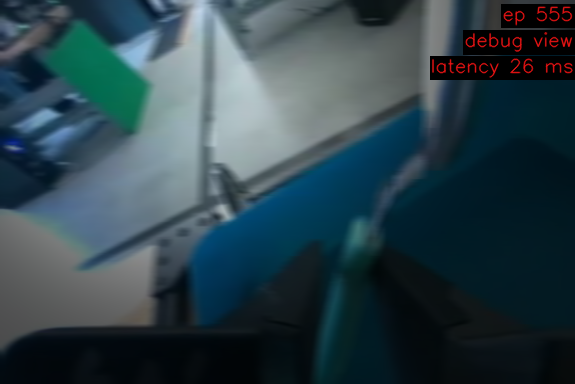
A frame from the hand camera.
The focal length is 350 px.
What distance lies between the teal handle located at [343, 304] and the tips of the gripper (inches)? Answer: about 0.6 inches
